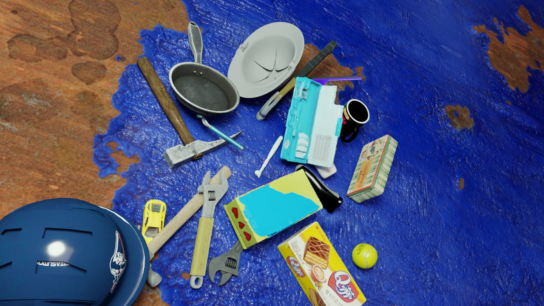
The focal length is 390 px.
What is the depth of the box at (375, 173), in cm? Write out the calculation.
Opposite edges: (384, 135), (361, 202)
Real span across the view ~ 20.7 cm
Apparent span = sqrt((384 - 361)**2 + (202 - 135)**2) = 71 px
Distance from the camera = focal length * real span / apparent span = 390 * 20.7 / 71 = 113.7 cm
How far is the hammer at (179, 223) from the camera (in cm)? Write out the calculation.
Opposite edges: (226, 166), (148, 282)
Real span across the view ~ 31.7 cm
Apparent span = sqrt((226 - 148)**2 + (282 - 166)**2) = 140 px
Distance from the camera = focal length * real span / apparent span = 390 * 31.7 / 140 = 88.3 cm
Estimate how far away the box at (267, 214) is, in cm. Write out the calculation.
Opposite edges: (233, 227), (313, 187)
Real span across the view ~ 22.0 cm
Apparent span = sqrt((313 - 233)**2 + (227 - 187)**2) = 89 px
Distance from the camera = focal length * real span / apparent span = 390 * 22.0 / 89 = 96.4 cm
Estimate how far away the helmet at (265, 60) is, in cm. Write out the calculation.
Opposite edges: (237, 90), (299, 28)
Real span across the view ~ 25.3 cm
Apparent span = sqrt((299 - 237)**2 + (90 - 28)**2) = 88 px
Distance from the camera = focal length * real span / apparent span = 390 * 25.3 / 88 = 112.1 cm
